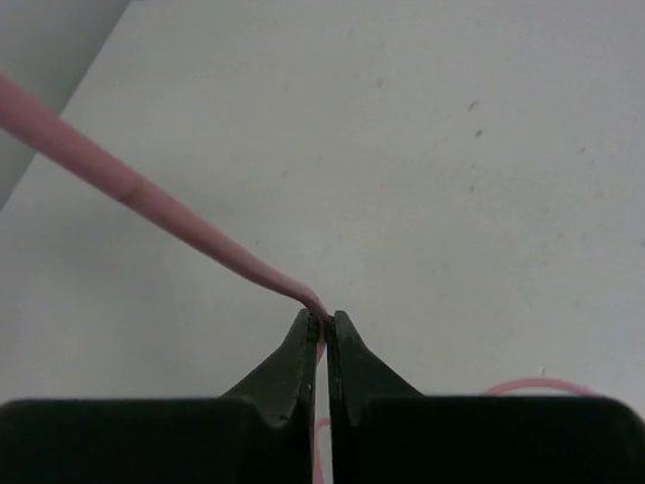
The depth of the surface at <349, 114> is 396 millimeters.
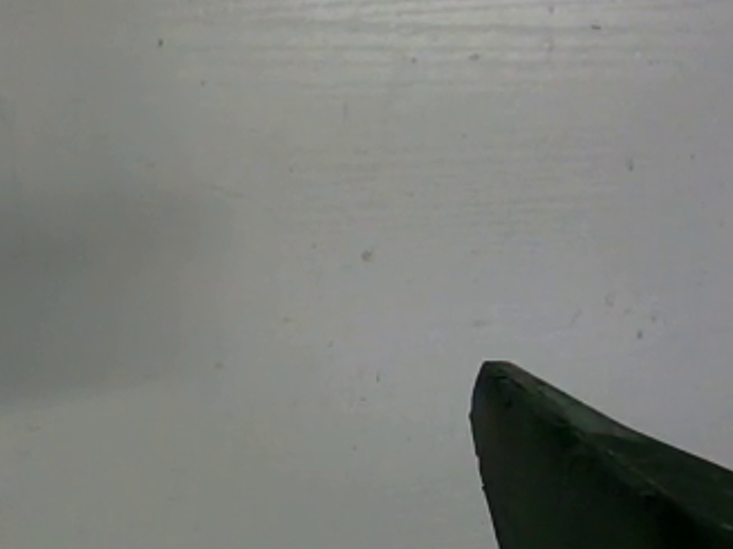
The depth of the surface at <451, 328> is 283 millimeters.
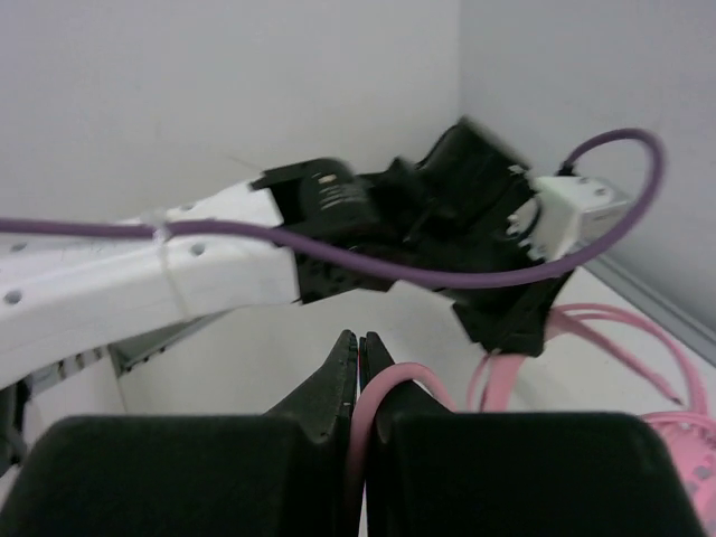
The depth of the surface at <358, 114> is 755 millimeters.
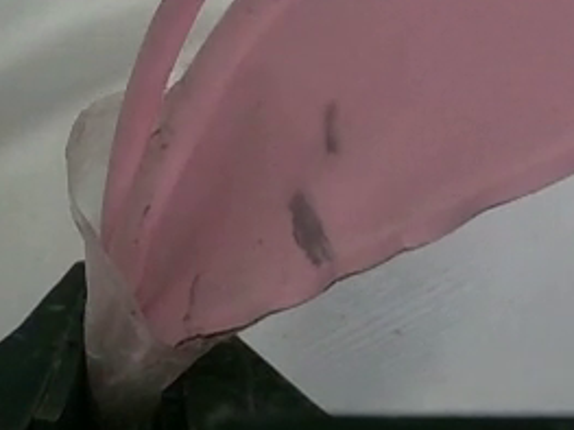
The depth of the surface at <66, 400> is 88 millimeters.
